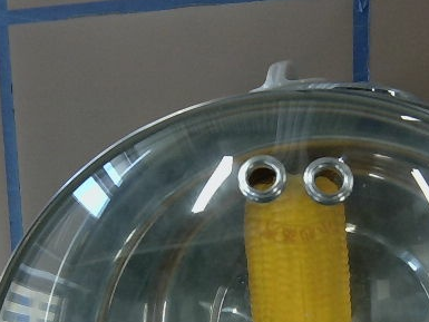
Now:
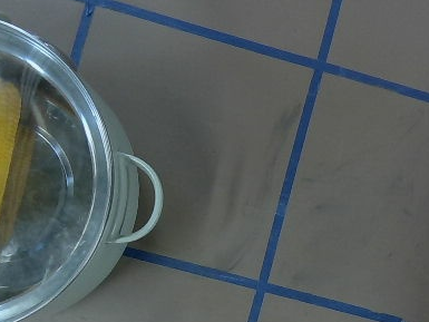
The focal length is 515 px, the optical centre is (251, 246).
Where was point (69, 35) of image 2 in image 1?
[344, 54]
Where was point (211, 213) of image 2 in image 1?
out of view
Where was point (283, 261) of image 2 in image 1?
out of view
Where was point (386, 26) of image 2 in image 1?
out of view
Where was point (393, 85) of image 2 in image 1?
out of view
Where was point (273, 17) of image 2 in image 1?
out of view
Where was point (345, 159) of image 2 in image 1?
out of view
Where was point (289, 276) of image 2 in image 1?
out of view
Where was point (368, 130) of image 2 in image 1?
out of view
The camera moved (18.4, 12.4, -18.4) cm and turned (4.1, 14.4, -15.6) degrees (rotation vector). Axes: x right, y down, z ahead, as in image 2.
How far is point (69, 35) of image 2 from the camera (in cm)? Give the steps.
Match in image 1: (344, 54)
Lens distortion: small
Corrected for the turn = (344, 54) rotated by (-4.1, -14.4, 15.6) degrees = (255, 112)
Shift in x = 255 - 69 = 186 px
Pixels from centre = 255 - 251 = 4 px
Depth = (focal length · move right - pixels from centre · move ahead) / shift = (515 · 18.4 - 4 · (-18.4)) / 186 = (9476 - (-73.6)) / 186 = 9549.6 / 186 = 51.3 cm
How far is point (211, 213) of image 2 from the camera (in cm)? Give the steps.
Match in image 1: out of view, so can't triangulate
Depth by eye ≈ 52.9 cm
